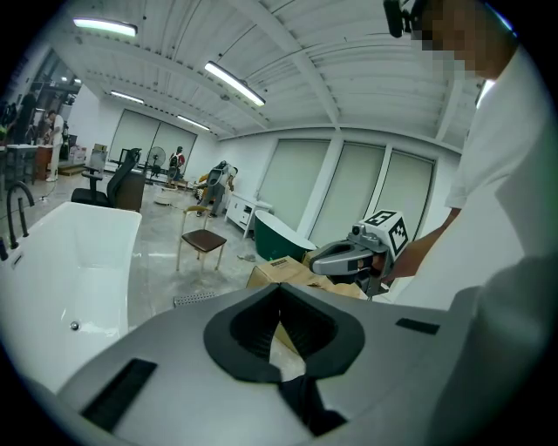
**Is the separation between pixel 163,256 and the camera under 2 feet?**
No.

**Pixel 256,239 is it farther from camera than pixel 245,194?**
No.

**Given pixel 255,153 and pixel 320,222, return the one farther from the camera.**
pixel 255,153

